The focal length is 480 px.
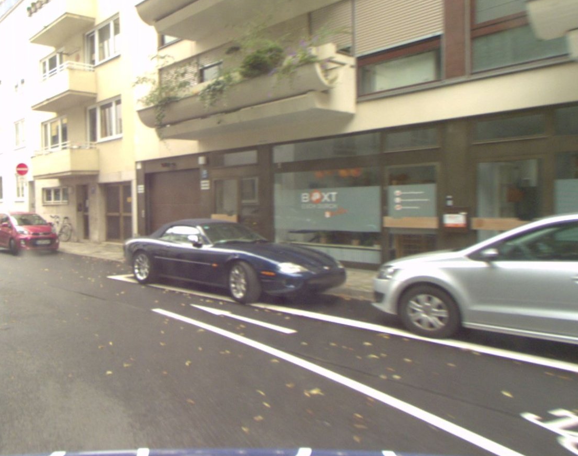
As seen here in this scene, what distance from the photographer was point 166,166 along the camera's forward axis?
14015mm

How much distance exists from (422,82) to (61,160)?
12.1 m

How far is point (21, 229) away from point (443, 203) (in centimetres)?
1220

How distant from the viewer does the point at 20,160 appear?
2186 centimetres

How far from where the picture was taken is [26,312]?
6.73 meters

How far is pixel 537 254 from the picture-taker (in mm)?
6690

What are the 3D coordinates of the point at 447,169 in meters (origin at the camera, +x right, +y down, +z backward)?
(2.50, -1.03, -9.46)

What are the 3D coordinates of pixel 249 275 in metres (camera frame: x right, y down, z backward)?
(-0.67, 0.70, -7.32)

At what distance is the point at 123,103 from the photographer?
15224 mm

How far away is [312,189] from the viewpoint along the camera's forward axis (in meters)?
13.1

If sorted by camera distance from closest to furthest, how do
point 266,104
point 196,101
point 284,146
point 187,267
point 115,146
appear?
point 187,267 < point 266,104 < point 196,101 < point 284,146 < point 115,146

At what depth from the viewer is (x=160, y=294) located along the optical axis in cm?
863

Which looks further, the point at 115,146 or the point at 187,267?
the point at 115,146

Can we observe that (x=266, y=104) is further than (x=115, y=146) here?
No

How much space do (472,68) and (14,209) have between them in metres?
22.0

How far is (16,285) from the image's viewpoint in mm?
8860

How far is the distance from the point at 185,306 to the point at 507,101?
236 inches

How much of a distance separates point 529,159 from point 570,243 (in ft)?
8.45

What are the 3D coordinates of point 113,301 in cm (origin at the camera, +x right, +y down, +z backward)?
(-299, 128, -770)

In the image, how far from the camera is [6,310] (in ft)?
22.3

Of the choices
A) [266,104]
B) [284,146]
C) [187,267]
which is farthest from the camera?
[284,146]

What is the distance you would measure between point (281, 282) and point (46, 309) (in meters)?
3.71
